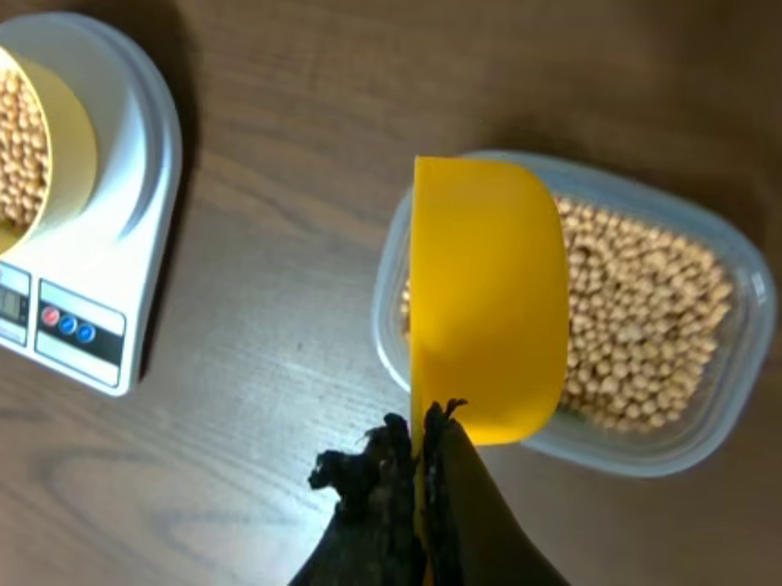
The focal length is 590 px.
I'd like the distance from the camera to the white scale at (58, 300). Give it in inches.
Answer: Approximately 14.5 inches
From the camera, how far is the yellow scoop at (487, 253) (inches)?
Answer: Approximately 4.7 inches
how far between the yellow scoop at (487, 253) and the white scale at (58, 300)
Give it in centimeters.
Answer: Approximately 34.4 centimeters
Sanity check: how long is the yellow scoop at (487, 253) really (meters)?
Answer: Approximately 0.061 meters
